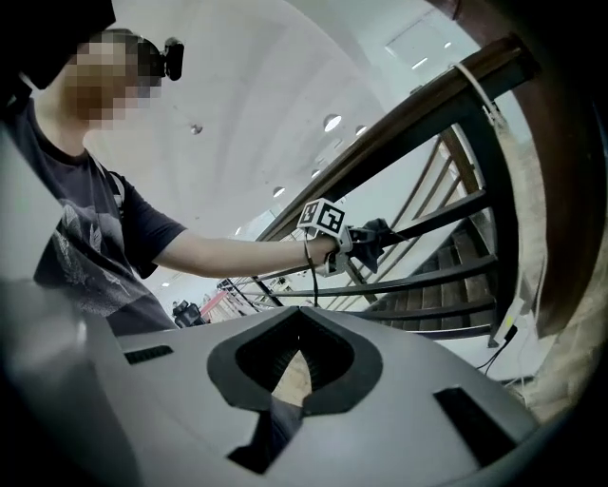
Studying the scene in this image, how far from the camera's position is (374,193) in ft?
5.157

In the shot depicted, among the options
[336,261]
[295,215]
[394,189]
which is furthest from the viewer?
[394,189]

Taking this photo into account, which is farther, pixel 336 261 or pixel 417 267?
pixel 417 267

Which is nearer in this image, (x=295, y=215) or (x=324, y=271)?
(x=324, y=271)

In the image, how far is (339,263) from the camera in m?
0.314

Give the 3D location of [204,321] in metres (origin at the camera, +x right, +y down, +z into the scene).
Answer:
(-1.622, 1.358, 1.902)

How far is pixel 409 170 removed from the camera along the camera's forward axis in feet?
3.938

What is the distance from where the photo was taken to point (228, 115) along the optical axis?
7.644ft

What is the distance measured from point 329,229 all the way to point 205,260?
0.834 feet

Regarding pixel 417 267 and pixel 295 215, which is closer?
pixel 295 215

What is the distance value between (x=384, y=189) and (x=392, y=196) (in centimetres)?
12.4

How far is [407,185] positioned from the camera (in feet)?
4.233

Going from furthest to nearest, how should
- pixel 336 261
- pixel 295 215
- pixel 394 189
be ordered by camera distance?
pixel 394 189 > pixel 295 215 > pixel 336 261

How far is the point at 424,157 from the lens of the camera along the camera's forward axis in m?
1.045

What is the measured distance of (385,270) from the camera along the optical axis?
2.022 m

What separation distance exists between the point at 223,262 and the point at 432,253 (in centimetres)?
207.9

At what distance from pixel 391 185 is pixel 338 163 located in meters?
1.510

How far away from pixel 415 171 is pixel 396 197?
351 millimetres

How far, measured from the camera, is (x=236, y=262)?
0.276m

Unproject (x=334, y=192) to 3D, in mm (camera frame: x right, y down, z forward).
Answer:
(76, -112, 331)

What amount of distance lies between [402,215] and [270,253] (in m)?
1.732

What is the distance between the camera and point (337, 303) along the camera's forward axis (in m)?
3.262

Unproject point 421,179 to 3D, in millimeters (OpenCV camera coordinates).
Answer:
(1196, -610, 1153)
